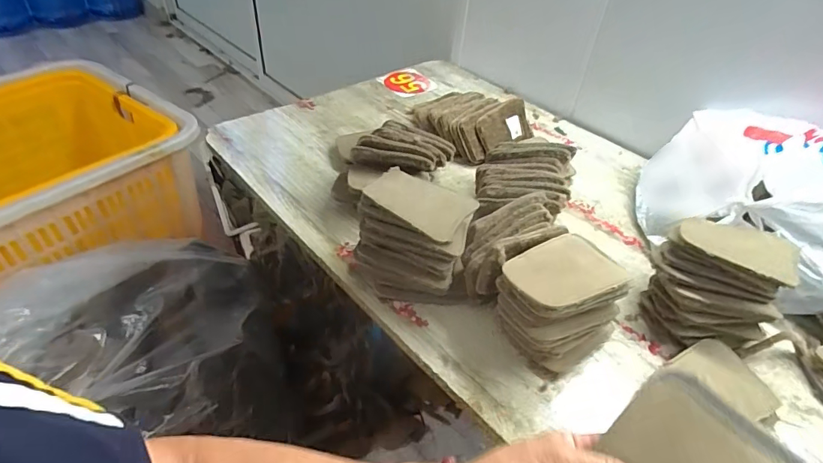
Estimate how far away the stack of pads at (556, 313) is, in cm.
49.1
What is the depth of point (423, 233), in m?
0.493
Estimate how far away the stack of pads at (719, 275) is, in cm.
53.1
